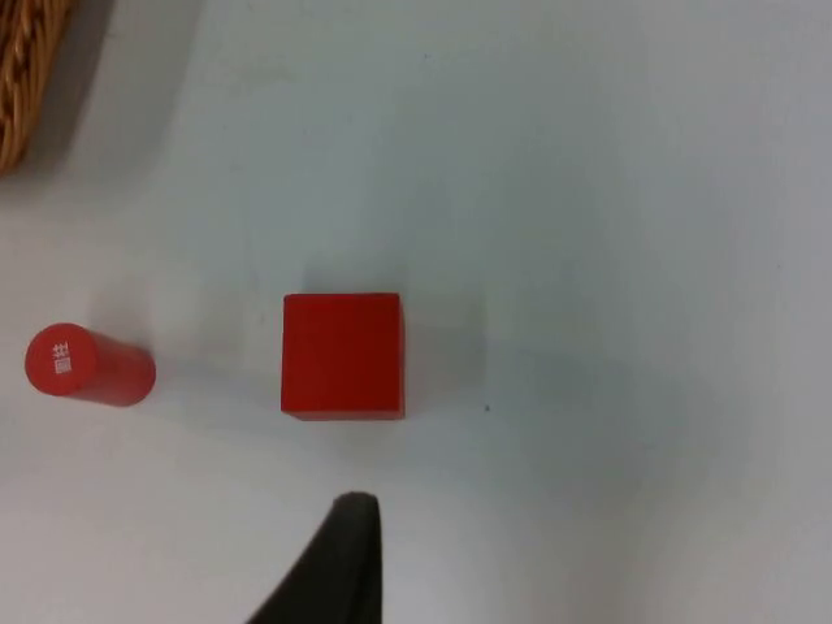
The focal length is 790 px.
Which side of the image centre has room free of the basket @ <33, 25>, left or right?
right
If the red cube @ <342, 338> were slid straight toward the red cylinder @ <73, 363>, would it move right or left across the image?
left
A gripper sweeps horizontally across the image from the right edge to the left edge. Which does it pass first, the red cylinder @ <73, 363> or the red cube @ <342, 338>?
the red cube
